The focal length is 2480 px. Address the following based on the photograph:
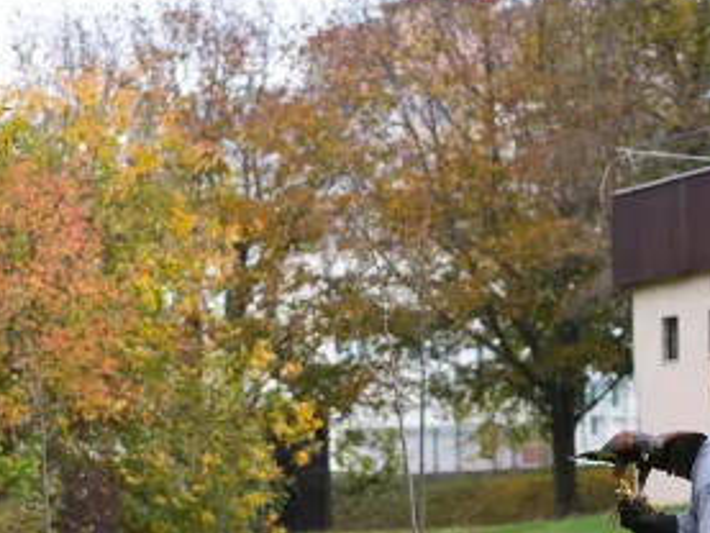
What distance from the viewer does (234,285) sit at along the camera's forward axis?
49235 millimetres

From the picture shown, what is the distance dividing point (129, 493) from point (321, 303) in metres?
15.2

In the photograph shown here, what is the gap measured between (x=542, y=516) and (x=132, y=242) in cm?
1777

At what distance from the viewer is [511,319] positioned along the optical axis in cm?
5043

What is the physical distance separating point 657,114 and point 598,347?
4.95 metres

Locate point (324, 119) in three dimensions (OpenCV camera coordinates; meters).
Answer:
(-0.65, -3.12, 52.94)

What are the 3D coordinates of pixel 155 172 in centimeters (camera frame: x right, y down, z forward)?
(-341, -159, 4283)

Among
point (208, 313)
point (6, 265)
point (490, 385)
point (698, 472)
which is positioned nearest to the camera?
point (698, 472)

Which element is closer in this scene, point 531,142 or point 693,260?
point 693,260

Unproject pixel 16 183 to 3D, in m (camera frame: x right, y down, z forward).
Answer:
(-5.06, -1.24, 37.64)

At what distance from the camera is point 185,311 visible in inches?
1655

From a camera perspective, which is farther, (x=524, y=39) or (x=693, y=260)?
(x=524, y=39)

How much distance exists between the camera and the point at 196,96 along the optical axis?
187 feet

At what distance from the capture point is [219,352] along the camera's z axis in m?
42.4

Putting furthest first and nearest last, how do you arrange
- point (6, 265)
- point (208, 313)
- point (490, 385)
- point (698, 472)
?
point (490, 385), point (208, 313), point (6, 265), point (698, 472)

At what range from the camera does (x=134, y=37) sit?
58671 mm

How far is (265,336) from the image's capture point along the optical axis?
5308 centimetres

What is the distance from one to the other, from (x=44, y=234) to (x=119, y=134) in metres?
4.85

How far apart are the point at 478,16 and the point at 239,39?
8332 millimetres

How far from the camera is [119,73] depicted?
5436 centimetres

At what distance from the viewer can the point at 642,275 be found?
40.6 m

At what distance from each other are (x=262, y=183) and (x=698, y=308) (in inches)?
695
